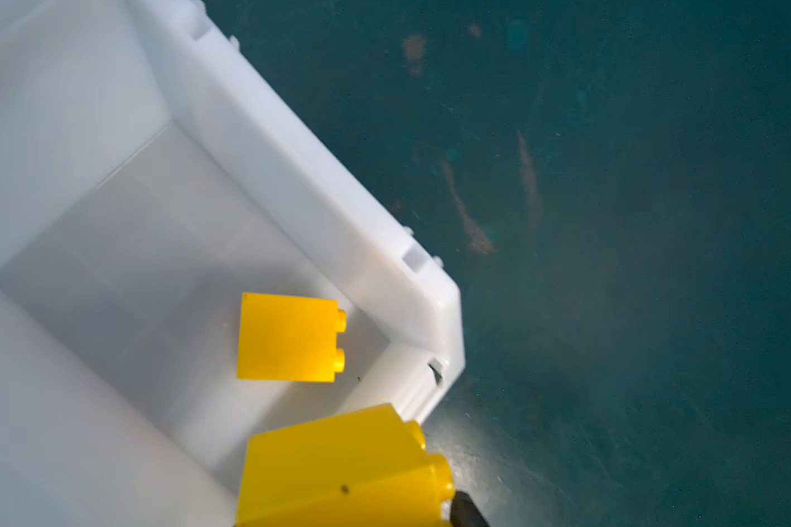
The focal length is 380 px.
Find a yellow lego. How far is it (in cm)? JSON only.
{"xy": [339, 494], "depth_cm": 7.3}
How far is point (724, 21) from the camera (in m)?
0.258
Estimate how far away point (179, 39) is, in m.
0.104
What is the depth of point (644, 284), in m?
0.230
